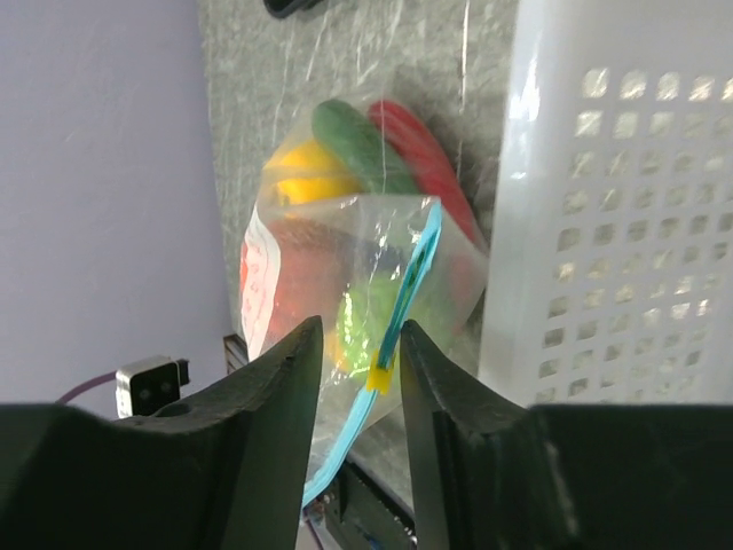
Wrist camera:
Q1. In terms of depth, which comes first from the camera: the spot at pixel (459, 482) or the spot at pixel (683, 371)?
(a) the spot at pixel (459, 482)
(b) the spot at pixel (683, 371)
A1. a

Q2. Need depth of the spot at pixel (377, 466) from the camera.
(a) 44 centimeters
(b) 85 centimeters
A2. a

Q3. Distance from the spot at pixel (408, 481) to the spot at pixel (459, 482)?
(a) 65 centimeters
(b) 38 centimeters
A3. b

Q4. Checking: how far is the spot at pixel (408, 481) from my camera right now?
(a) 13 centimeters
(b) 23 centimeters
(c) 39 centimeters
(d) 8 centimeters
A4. c

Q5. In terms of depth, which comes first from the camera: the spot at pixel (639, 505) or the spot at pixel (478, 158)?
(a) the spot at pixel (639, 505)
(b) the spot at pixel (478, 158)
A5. a

